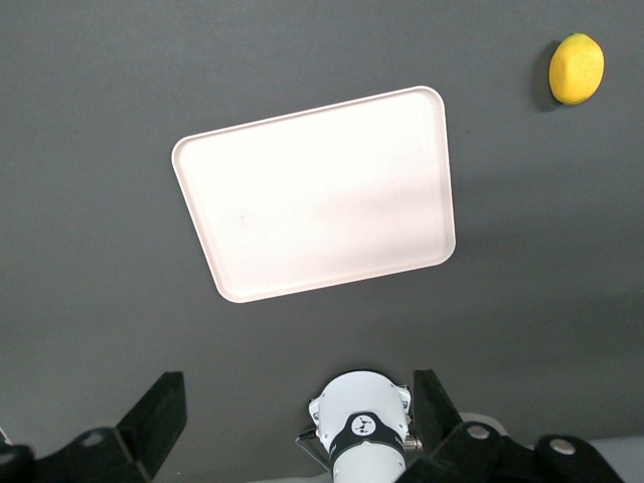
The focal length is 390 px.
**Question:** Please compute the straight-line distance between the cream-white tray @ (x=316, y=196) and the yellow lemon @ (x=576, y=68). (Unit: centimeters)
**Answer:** 35.9 centimeters

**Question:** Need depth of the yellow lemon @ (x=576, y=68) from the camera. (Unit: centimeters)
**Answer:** 46.8 centimeters

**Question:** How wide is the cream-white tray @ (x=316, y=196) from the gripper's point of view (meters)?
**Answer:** 0.261 meters

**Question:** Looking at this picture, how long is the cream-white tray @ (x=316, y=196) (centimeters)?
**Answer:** 37.5 centimeters

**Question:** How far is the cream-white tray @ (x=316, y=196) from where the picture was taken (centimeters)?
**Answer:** 56.6 centimeters

